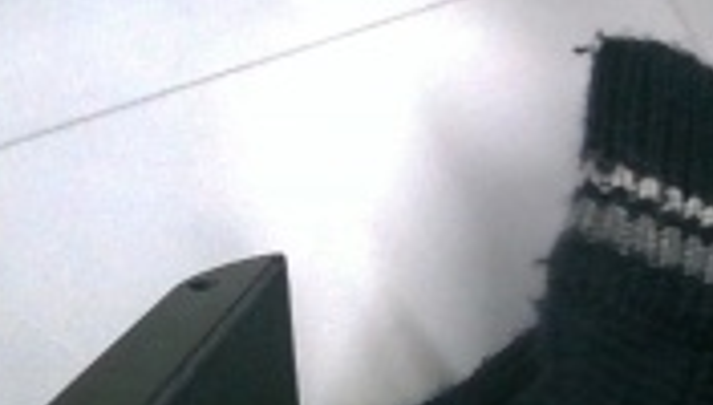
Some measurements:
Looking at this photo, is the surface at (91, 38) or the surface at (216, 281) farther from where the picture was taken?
The surface at (91, 38)
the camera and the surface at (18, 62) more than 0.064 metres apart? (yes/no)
Yes
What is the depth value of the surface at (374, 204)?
0.121 metres
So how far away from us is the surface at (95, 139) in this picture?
0.130 metres
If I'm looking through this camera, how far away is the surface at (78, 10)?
0.138 metres
